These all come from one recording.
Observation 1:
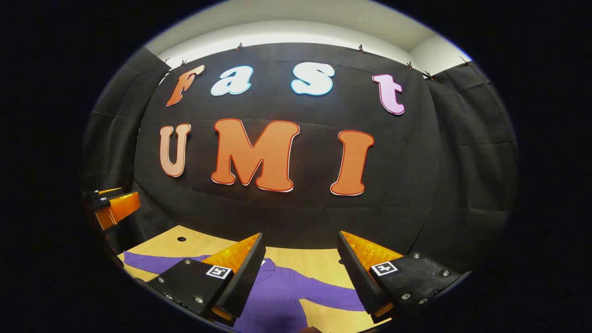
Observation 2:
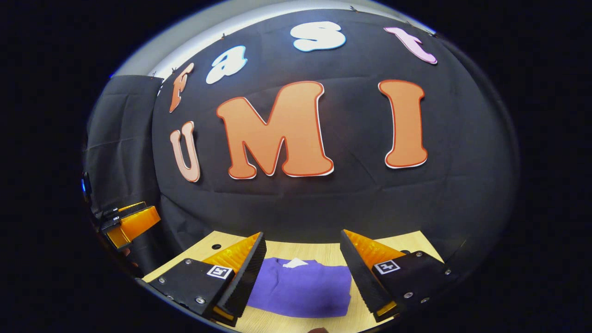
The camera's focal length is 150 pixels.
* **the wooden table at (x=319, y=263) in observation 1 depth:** 22in
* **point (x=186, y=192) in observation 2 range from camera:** 24in
